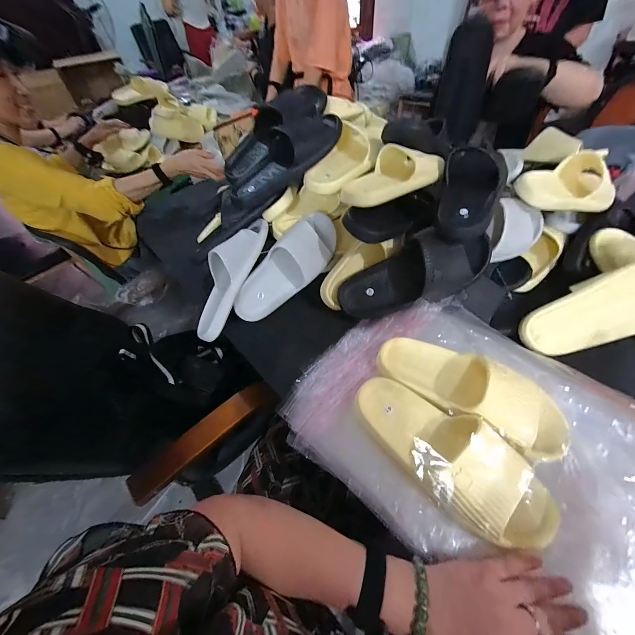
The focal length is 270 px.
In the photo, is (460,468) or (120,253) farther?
(120,253)

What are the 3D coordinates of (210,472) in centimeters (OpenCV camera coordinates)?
(-30.2, 43.9, 76.6)

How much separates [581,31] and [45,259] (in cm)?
277.6

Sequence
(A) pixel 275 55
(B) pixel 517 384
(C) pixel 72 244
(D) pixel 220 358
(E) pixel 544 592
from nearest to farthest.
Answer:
(E) pixel 544 592 → (B) pixel 517 384 → (D) pixel 220 358 → (C) pixel 72 244 → (A) pixel 275 55

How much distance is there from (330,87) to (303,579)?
1.755 m

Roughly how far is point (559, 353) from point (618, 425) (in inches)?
5.62

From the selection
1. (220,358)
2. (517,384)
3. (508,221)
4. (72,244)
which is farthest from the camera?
(72,244)

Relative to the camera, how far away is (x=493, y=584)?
0.879ft

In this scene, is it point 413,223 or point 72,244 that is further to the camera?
point 72,244

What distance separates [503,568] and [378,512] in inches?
5.29

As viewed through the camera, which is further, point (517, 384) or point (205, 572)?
point (517, 384)

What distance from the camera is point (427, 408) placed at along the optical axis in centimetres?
38.7

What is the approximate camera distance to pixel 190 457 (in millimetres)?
568

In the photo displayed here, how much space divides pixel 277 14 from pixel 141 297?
57.50 inches

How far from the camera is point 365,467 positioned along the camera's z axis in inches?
14.79

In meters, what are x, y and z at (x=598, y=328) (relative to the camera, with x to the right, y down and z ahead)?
(0.463, 0.018, 0.445)

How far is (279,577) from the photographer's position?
0.272m

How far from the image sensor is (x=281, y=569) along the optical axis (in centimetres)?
27.5

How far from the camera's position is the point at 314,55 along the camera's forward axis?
117.1cm

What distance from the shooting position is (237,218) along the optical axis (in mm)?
535

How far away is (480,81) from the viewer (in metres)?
0.653

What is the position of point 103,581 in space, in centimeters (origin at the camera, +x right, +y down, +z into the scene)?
(-14.2, 17.5, 17.9)
